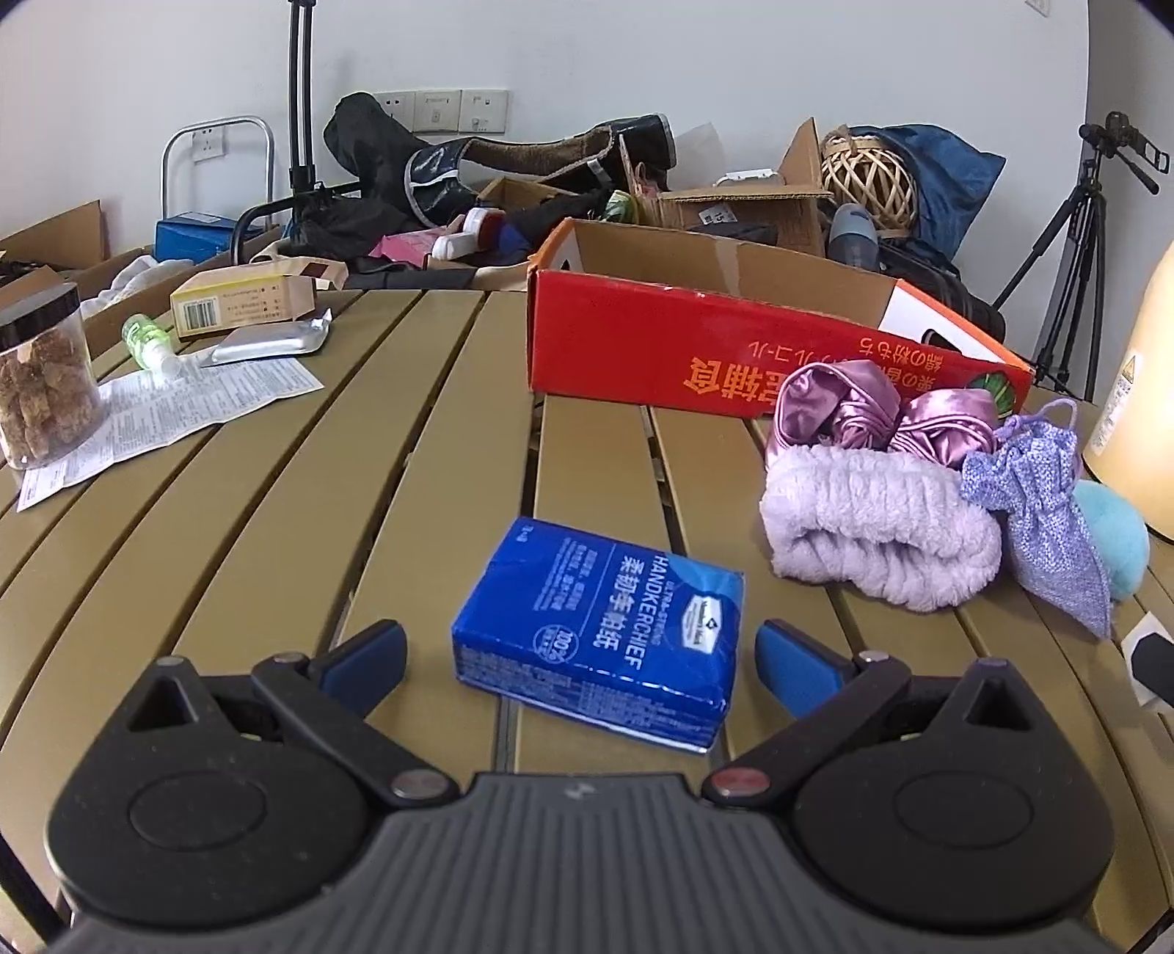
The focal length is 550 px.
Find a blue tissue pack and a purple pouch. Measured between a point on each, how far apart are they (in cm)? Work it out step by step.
Blue tissue pack: pixel (599, 631), depth ≈ 13.9 cm
Purple pouch: pixel (1042, 506), depth ≈ 15.0 cm
Offset in the image plane ≈ 16.8 cm
Depth offset = 15.0 - 13.9 = 1.1 cm
Straight-line distance = √(offset in the image plane² + depth offset²) = √(16.8² + 1.1²) = 16.8 cm
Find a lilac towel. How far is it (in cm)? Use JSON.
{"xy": [881, 535], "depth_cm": 17.8}
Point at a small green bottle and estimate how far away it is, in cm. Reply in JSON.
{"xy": [147, 340], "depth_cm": 29.4}
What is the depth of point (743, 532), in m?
0.221
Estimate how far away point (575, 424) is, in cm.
28.2
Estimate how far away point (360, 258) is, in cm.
58.0
